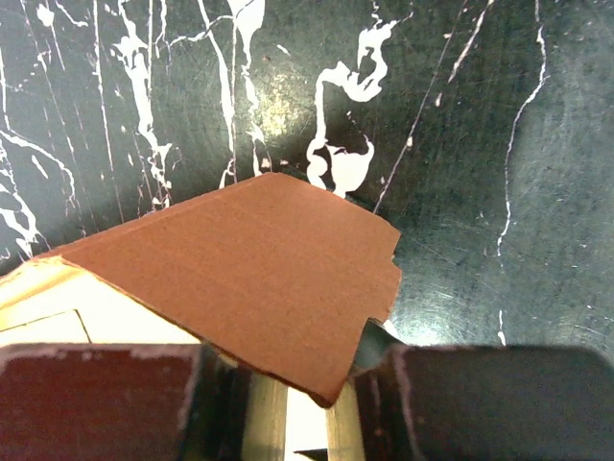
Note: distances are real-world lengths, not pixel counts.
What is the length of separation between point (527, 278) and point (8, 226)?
0.793ft

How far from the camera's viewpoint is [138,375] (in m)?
0.033

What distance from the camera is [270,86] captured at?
12.4 cm

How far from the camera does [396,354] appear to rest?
4.1 cm

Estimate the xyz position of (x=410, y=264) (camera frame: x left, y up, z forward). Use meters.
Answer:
(-0.036, -0.011, 0.138)

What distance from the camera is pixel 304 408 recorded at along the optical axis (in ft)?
0.607

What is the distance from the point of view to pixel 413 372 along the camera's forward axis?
0.035 metres

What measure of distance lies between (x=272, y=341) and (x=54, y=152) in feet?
0.497

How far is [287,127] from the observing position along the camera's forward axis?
0.129 m

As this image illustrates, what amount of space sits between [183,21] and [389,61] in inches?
2.73

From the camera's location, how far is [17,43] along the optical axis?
14.4 cm

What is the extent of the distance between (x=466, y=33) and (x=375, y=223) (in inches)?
2.43

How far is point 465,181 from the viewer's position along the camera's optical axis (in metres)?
0.120

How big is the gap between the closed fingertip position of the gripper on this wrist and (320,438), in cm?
9.5

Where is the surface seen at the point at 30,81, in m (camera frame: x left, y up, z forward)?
(0.113, 0.062, 0.150)

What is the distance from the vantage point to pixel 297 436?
19.6cm

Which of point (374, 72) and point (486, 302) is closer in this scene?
point (374, 72)

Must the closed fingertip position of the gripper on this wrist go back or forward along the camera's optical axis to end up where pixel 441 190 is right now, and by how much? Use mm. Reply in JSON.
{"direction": "back", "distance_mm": 26}

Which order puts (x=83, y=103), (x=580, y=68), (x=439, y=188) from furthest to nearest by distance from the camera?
(x=83, y=103), (x=439, y=188), (x=580, y=68)

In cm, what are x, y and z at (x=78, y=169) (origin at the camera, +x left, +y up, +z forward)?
(10.2, 2.9, 16.4)

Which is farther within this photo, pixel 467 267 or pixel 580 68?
pixel 467 267

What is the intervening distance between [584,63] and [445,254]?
0.221ft

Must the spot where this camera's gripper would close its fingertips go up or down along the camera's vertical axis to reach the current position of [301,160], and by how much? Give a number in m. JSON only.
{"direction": "up", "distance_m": 0.045}

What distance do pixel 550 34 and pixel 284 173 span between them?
8.8 cm

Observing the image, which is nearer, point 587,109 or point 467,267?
point 587,109

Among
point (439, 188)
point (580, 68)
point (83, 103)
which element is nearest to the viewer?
point (580, 68)

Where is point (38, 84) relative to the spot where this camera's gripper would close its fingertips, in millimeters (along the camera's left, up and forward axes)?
(108, 80, 1)
